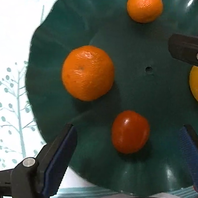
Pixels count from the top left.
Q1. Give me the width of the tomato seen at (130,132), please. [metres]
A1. 0.03

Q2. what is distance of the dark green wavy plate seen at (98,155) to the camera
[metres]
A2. 0.14

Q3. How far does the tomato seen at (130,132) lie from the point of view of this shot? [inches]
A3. 5

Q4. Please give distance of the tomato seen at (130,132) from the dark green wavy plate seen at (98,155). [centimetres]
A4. 4

